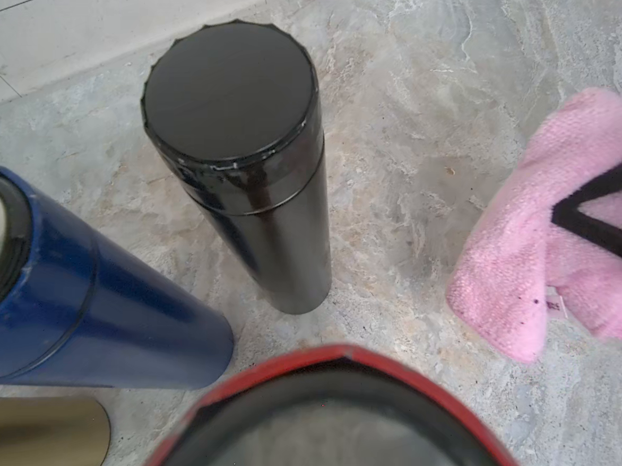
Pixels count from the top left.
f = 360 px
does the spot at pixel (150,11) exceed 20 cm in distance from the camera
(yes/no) yes
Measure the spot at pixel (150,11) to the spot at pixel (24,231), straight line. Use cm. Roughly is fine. Estimated: 43 cm.
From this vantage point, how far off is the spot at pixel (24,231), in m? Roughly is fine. Depth: 0.11 m.
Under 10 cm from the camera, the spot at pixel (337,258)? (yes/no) no
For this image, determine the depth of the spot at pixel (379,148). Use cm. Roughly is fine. About 37 cm from the camera.
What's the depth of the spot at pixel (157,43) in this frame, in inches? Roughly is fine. 18 in.
